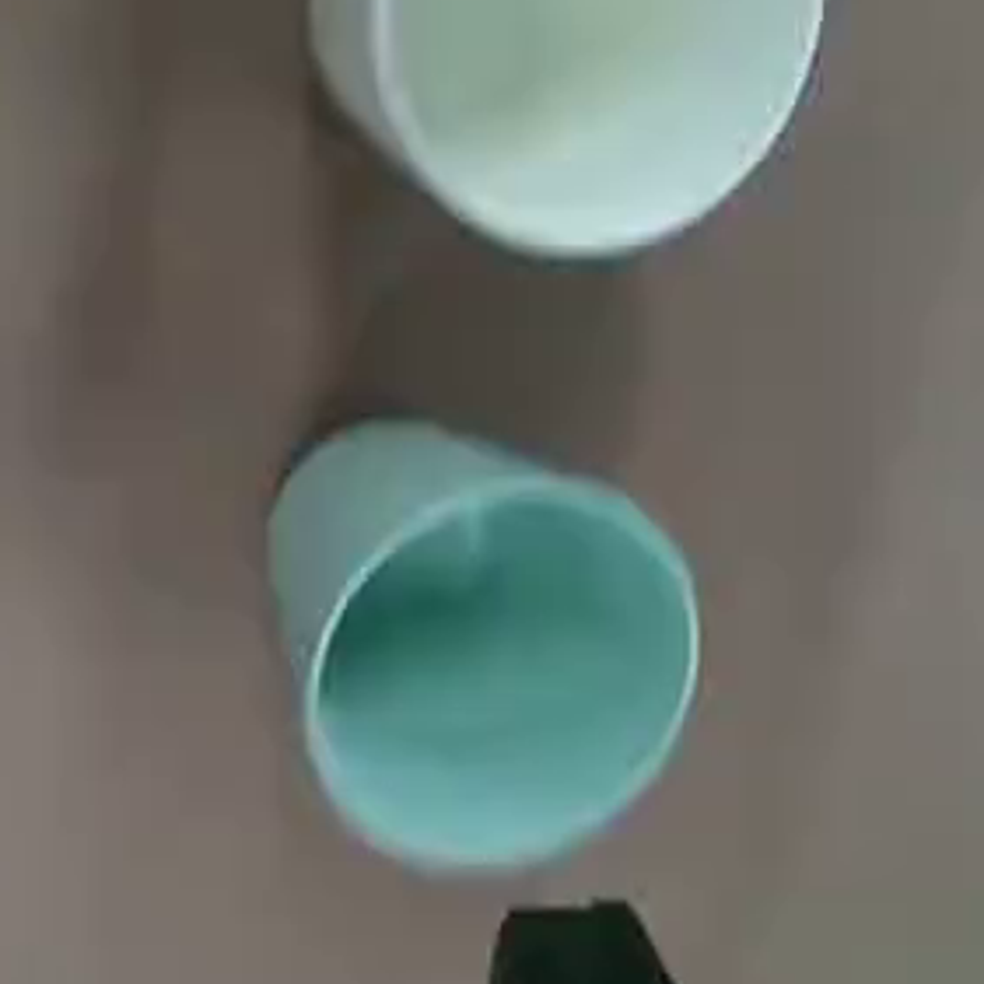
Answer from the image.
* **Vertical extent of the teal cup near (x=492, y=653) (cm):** 8.3
